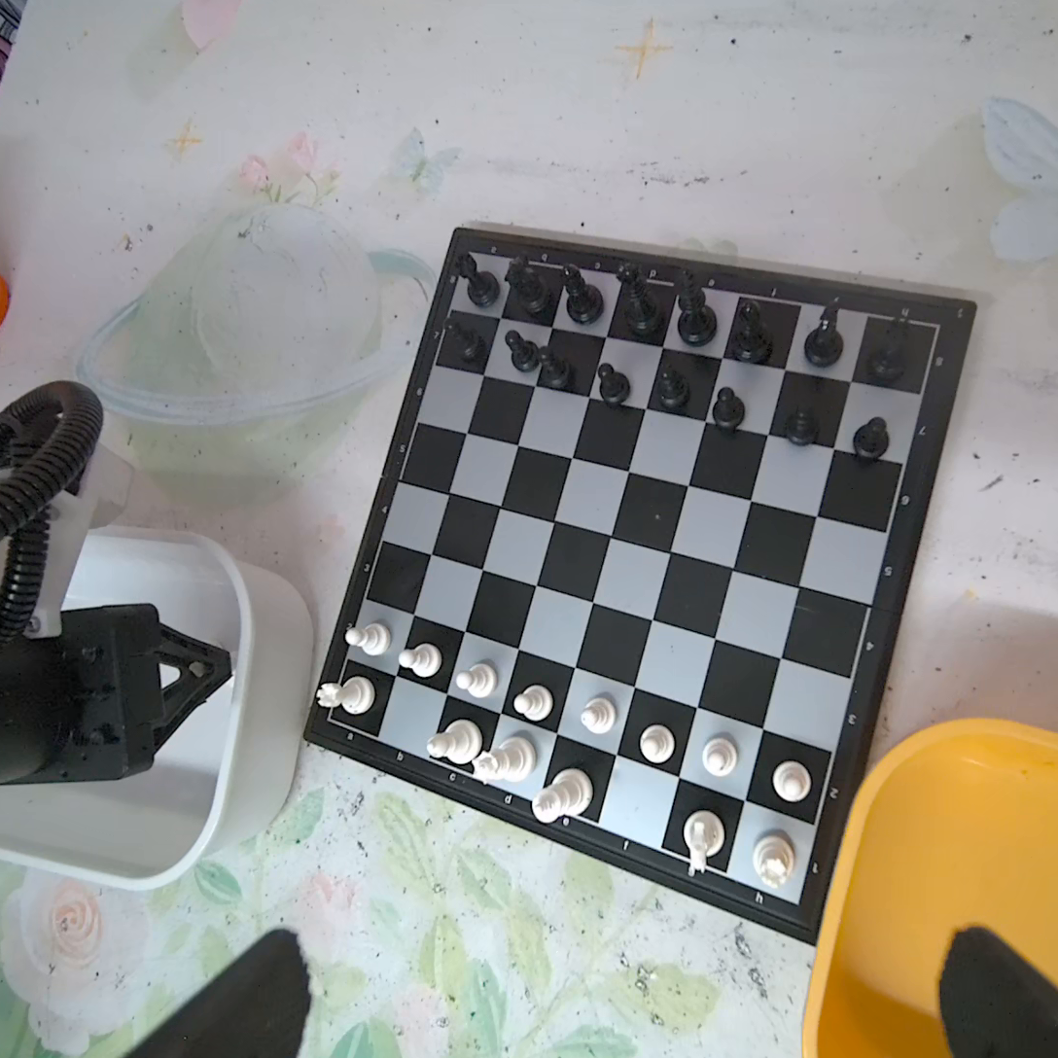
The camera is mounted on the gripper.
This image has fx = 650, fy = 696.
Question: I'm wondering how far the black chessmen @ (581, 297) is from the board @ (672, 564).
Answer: About 14.0 cm.

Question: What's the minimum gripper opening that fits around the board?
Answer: About 28.0 cm.

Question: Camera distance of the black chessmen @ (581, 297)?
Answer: About 34.0 cm.

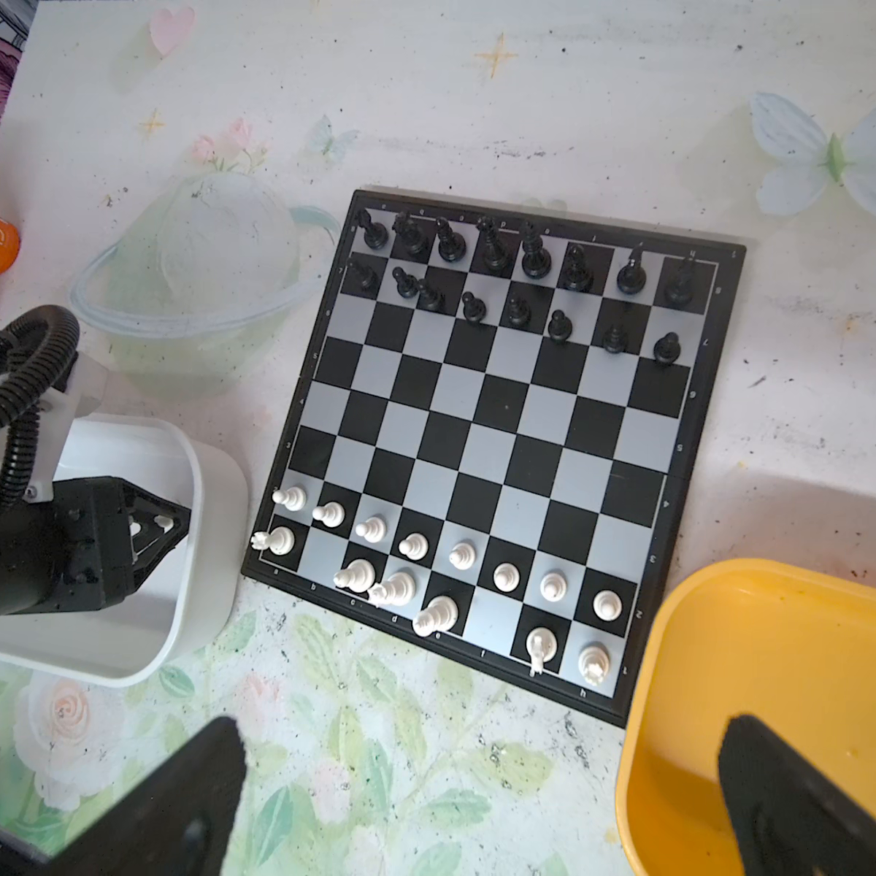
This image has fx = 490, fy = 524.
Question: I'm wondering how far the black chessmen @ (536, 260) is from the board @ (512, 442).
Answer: About 11.4 cm.

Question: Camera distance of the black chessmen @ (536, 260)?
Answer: About 32.4 cm.

